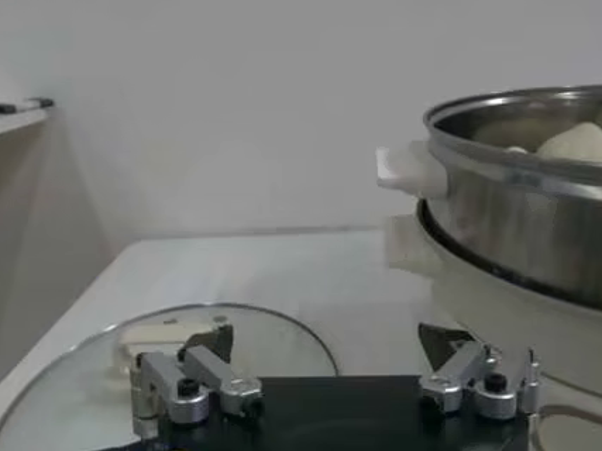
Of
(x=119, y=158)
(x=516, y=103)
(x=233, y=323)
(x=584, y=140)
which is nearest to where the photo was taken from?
(x=584, y=140)

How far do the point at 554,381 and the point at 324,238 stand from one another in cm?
44.7

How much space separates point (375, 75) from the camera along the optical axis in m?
0.625

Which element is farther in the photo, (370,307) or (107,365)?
(370,307)

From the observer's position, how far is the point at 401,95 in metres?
0.633

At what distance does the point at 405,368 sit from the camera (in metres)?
0.419

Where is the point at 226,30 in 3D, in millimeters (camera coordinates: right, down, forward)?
(-99, -258, 614)

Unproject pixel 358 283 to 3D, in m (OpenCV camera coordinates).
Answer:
(0.070, 0.071, 0.563)

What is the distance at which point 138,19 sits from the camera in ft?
2.013

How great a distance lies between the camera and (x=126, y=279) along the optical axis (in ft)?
2.009

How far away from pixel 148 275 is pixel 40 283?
0.280 metres

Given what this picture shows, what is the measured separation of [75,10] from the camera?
0.614 metres

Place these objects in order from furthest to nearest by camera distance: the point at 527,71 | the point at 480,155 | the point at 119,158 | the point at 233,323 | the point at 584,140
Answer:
1. the point at 119,158
2. the point at 527,71
3. the point at 233,323
4. the point at 584,140
5. the point at 480,155

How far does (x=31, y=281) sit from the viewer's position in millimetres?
772

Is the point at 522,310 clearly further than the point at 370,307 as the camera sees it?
No

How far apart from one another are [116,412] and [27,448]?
0.221 ft

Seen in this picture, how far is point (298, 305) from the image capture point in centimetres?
52.8

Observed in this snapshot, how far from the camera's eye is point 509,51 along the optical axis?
1.983 feet

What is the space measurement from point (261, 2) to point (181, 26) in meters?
0.112

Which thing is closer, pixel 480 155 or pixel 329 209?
pixel 480 155

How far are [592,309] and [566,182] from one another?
0.064 metres

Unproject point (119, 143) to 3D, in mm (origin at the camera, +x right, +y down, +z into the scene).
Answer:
(-266, -120, 678)

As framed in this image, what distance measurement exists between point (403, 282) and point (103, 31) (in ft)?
1.685
